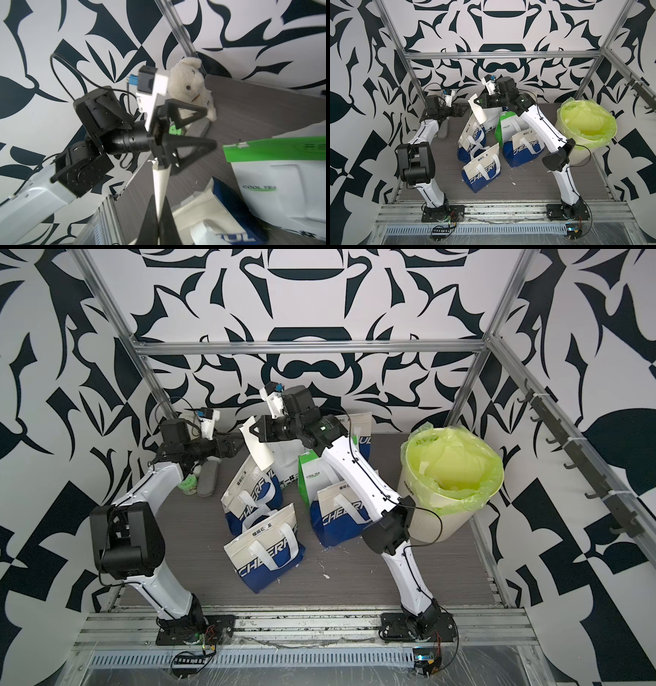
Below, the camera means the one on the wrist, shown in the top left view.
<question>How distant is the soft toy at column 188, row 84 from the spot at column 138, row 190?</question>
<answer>About 0.442 m</answer>
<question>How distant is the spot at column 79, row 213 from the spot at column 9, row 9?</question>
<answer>About 0.701 m</answer>
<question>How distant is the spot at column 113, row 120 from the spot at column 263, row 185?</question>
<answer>About 0.250 m</answer>
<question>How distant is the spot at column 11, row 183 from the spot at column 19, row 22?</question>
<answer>About 0.447 m</answer>
